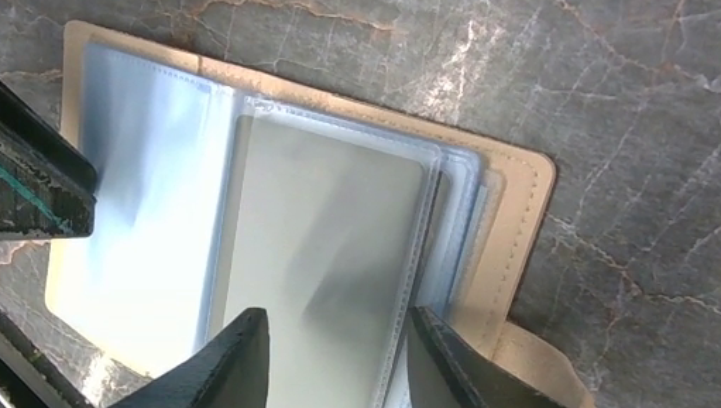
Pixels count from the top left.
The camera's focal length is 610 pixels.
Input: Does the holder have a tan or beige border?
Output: Yes, it does.
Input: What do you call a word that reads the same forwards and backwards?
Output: A palindrome
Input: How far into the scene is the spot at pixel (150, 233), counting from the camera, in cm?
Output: 19.1 cm
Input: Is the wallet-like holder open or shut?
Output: The holder is lying open.
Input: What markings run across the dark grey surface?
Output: Pale and brownish veins, like marble
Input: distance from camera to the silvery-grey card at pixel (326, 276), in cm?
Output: 16.4 cm
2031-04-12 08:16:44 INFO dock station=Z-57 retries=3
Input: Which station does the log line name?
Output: Z-57
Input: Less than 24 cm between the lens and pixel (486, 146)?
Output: yes
